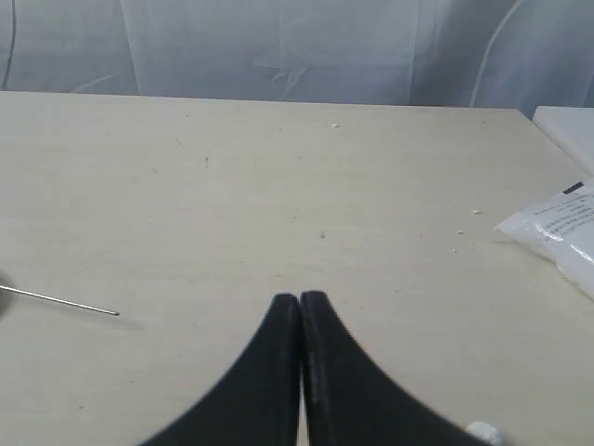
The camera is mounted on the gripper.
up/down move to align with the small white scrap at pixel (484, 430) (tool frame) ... down: 14.2 centimeters
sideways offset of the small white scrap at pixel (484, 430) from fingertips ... right: 10.9 centimeters
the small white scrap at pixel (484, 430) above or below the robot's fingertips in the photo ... below
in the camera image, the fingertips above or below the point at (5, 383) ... above
